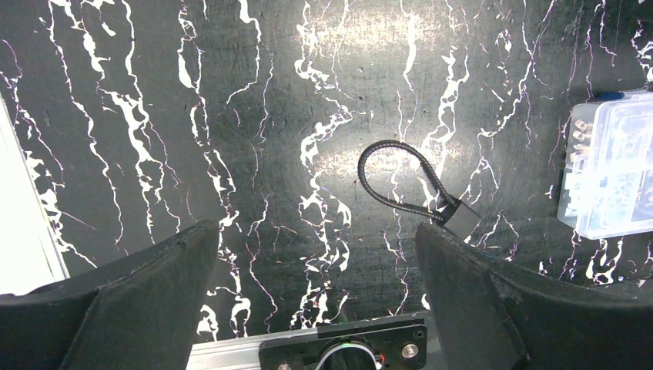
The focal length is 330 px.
Work out which of the spot at pixel (78, 327) and the spot at pixel (554, 119) is closer to the camera. Tell me briefly.
Answer:
Pretty sure it's the spot at pixel (78, 327).
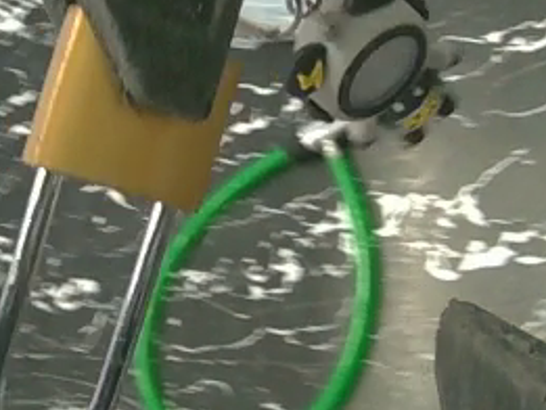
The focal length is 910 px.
Work out which of the spot at pixel (427, 206) and the spot at pixel (141, 5) is closer to the camera. Tell me briefly.
Answer:
Pretty sure it's the spot at pixel (141, 5).
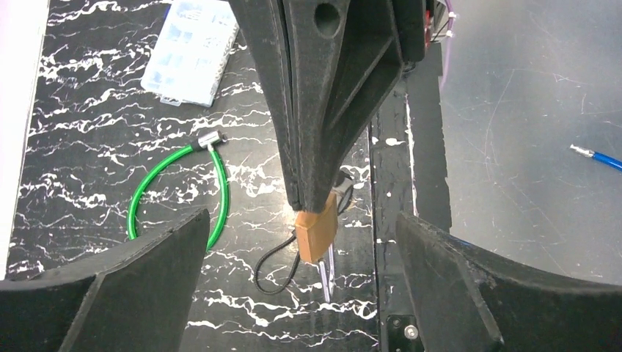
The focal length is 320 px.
Work out which of the spot at pixel (38, 167) and the spot at pixel (588, 243) is closer to the camera. Tell me briefly.
Answer:
Pretty sure it's the spot at pixel (588, 243).
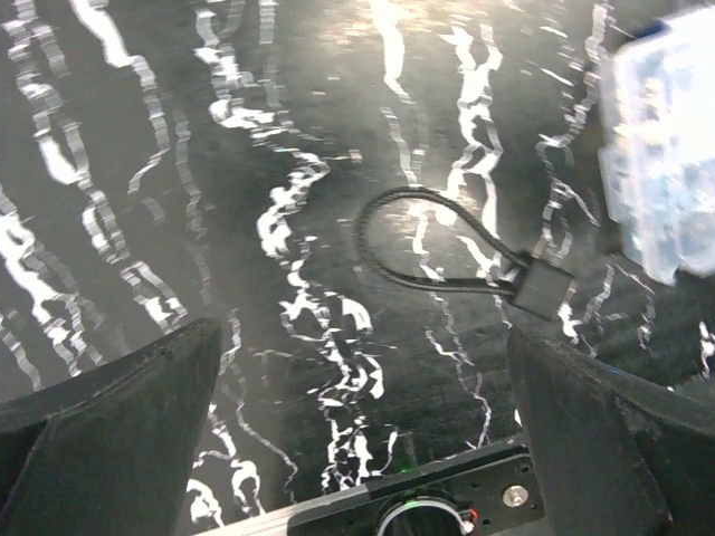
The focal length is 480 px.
Work out which of the spot at pixel (170, 382) and the spot at pixel (431, 413) is closer to the camera. Tell me briefly.
Answer:
Pretty sure it's the spot at pixel (170, 382).
